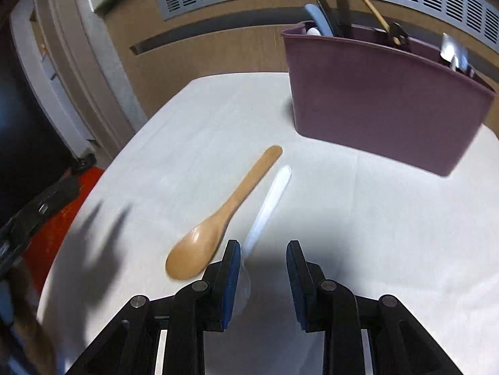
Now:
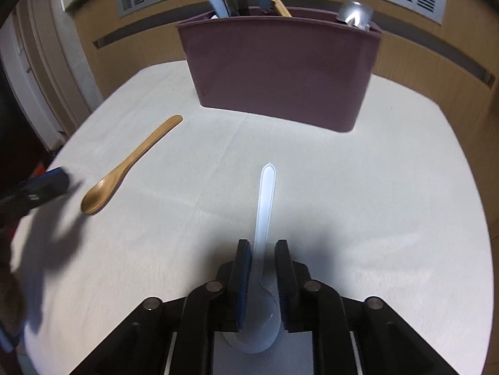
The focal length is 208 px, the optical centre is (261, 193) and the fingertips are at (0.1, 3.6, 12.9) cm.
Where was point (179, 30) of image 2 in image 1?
[286, 42]
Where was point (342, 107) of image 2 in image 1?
[451, 155]
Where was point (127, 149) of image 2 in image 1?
[217, 186]
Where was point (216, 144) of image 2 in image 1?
[339, 188]
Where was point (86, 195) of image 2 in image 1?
[173, 252]
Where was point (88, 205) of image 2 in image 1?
[179, 267]
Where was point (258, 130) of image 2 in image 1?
[377, 174]
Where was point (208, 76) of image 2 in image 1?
[317, 104]
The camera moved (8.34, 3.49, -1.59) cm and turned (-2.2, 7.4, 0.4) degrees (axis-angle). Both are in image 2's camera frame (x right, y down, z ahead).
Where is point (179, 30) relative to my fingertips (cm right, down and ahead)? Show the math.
Same point in image 1: (286, 42)
Lens distortion: too large to triangulate
Depth by eye ≈ 13.9 cm
Right of the camera ≈ -7.7 cm
Down from the camera ≈ -15.3 cm
From the fingertips = (right, down, depth) − fingertips = (-7.7, -15.3, 13.9) − (0.1, 3.6, 12.9) = (-7.8, -18.9, 1.0) cm
Between the fingers? no
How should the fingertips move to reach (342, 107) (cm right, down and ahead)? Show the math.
Same point in image 1: (451, 155)
Lens distortion: too large to triangulate
Depth by eye ≈ 16.2 cm
Right of the camera ≈ 7.1 cm
Down from the camera ≈ -7.5 cm
From the fingertips = (right, down, depth) − fingertips = (7.1, -7.5, 16.2) − (0.1, 3.6, 12.9) = (7.0, -11.1, 3.3) cm
Between the fingers? no
